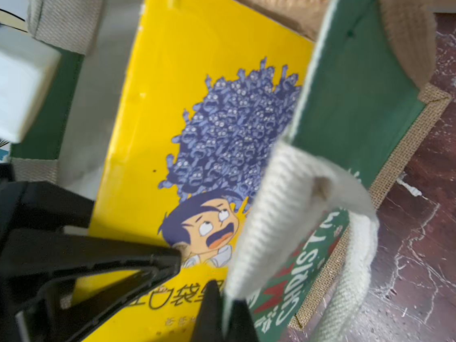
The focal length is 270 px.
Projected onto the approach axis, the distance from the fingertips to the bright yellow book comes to 4.6 cm.
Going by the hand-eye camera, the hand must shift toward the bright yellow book up.
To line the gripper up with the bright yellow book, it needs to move 0.3 cm to the left.
